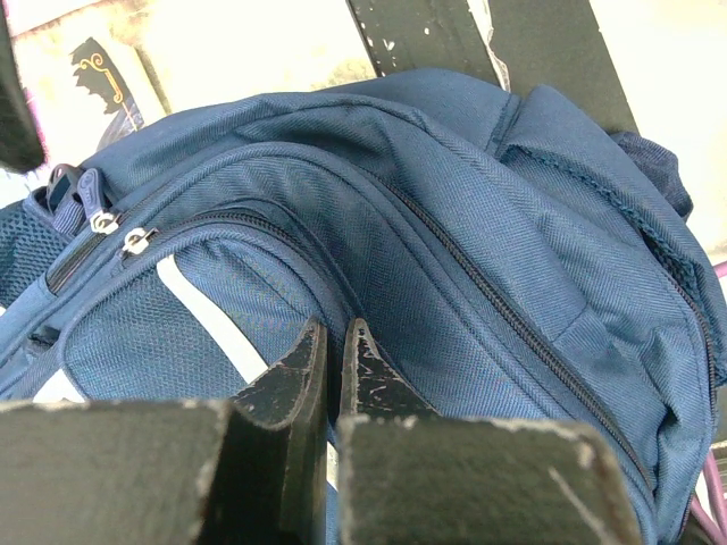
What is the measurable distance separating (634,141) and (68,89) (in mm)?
386

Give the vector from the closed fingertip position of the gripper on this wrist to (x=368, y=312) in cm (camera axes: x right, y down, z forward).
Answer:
(0.8, -0.4, 1.1)

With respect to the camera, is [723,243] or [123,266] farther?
[723,243]

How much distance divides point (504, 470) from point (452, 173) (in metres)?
0.15

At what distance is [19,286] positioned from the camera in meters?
0.24

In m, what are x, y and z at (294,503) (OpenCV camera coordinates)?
(-0.009, 0.031, 0.060)

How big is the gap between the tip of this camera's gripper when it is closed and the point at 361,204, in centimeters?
4.4

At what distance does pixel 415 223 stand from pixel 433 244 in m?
0.01

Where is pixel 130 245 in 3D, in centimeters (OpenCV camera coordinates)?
(-8.9, -1.1, 17.0)

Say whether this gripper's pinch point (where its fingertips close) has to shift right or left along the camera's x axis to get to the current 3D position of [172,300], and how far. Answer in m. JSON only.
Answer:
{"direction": "left", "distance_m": 0.062}

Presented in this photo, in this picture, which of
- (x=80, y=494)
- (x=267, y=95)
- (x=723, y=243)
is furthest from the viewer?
(x=723, y=243)

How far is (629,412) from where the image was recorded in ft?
0.57

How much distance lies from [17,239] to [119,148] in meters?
0.09

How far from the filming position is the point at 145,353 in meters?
0.17

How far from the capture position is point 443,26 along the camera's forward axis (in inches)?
10.03

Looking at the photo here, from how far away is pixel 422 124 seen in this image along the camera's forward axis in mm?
173

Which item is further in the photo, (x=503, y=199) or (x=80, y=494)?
(x=503, y=199)

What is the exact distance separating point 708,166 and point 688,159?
10 mm

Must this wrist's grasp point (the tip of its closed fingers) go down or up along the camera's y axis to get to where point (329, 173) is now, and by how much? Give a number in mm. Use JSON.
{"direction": "up", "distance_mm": 55}

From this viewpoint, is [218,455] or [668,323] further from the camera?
[668,323]

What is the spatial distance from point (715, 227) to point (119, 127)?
1.209 ft

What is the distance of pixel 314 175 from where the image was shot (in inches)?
6.33

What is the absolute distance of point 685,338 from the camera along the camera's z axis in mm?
172

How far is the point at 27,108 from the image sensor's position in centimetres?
16.0

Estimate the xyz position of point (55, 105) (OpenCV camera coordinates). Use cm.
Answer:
(-23.6, -13.1, 33.9)

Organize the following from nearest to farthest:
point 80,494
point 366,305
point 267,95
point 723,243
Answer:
point 80,494 → point 366,305 → point 267,95 → point 723,243

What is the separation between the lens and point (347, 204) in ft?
0.53
